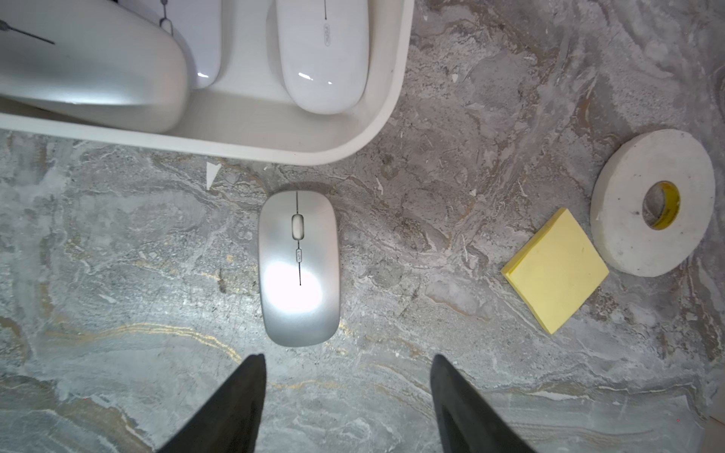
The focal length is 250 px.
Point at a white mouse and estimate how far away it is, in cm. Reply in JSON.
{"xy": [323, 29], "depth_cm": 15.1}
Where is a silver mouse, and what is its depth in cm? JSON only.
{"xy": [298, 225], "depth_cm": 17.4}
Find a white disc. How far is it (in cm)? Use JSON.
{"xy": [640, 255], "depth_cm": 23.2}
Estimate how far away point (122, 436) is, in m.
0.194
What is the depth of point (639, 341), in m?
0.257
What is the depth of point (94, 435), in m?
0.191
